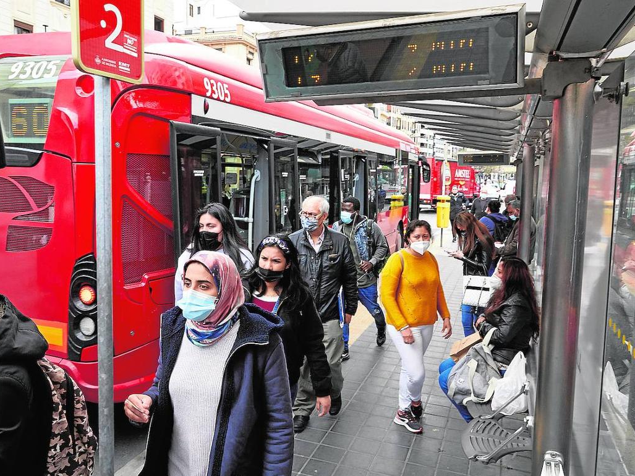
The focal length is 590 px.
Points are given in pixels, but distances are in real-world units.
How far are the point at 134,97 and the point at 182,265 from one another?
4.47 feet

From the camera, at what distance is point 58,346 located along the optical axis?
455 cm

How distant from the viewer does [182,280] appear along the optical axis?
2617 mm

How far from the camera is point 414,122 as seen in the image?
10.9 meters

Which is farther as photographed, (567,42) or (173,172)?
(173,172)

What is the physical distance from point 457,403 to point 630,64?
2.60 meters

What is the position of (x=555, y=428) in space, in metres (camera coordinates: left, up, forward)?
(-1.35, -1.08, 3.41)

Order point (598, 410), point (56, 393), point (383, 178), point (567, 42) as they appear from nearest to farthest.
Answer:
1. point (56, 393)
2. point (567, 42)
3. point (598, 410)
4. point (383, 178)

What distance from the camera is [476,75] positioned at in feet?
9.40

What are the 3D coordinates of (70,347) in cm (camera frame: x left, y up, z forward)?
(190, -84, 449)

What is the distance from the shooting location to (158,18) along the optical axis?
34283mm

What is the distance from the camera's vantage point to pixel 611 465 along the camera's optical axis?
10.4ft

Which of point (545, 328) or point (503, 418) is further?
point (503, 418)

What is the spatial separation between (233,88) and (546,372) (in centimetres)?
408

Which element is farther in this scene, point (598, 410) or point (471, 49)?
point (598, 410)

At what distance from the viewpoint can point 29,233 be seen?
456 cm

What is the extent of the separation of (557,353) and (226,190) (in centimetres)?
369

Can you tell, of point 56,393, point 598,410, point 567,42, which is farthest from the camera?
point 598,410

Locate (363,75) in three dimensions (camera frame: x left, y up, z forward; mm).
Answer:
(-240, 855, 3134)

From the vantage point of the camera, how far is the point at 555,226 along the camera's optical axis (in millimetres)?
3341

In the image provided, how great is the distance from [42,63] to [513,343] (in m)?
4.28

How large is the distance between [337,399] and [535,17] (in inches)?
136

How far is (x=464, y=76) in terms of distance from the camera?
9.53ft
